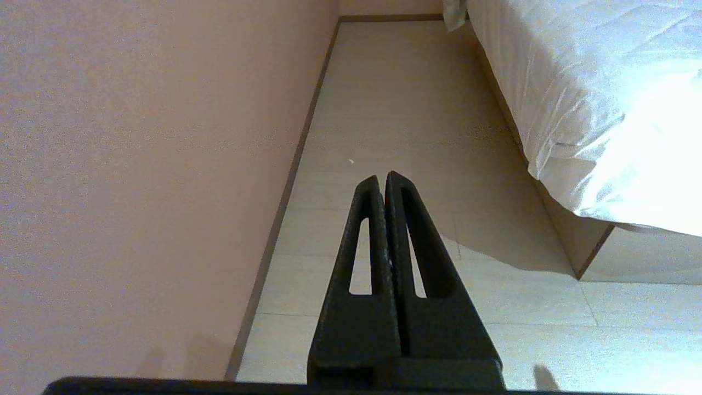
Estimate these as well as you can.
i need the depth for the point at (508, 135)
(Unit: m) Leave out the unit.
1.40
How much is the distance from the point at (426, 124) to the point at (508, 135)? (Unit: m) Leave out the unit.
0.32
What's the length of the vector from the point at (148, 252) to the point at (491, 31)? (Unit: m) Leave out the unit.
1.25
